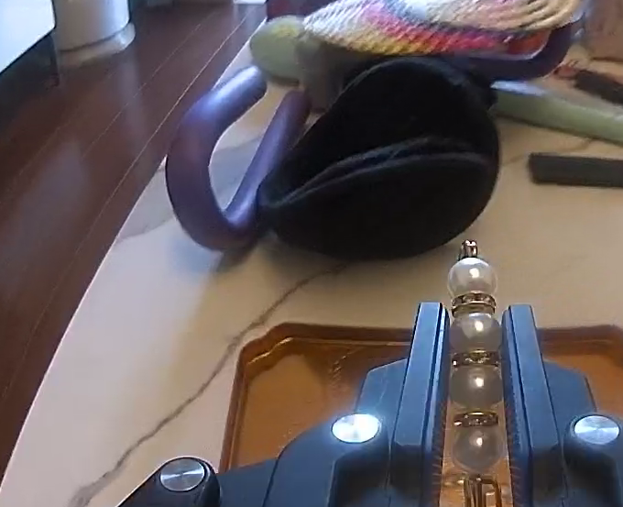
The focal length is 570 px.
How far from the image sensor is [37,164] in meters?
1.22

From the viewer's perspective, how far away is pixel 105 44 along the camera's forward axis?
5.272 ft

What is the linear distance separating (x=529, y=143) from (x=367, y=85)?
0.667 feet

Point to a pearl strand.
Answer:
[474,347]

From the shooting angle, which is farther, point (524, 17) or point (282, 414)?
point (524, 17)

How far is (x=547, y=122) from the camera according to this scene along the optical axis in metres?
0.52

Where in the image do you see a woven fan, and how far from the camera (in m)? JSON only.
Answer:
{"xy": [450, 7], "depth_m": 0.445}

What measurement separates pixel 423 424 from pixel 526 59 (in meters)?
0.53

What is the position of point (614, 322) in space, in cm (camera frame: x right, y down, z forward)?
(20.2, 5.2, 34.3)

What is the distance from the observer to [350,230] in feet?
1.13

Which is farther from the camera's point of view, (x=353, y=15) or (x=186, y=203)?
(x=353, y=15)

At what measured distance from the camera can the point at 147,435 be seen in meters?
0.30

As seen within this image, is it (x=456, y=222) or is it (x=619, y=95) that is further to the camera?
(x=619, y=95)

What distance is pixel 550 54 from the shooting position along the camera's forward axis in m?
0.51

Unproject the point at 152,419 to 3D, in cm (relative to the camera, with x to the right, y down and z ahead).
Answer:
(-9.7, 9.6, 31.2)

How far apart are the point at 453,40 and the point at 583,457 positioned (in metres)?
0.40

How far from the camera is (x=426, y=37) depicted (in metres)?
0.42

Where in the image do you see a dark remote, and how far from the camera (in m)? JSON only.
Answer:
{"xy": [601, 172], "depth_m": 0.453}

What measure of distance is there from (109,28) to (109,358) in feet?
5.03

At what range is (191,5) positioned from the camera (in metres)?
1.95
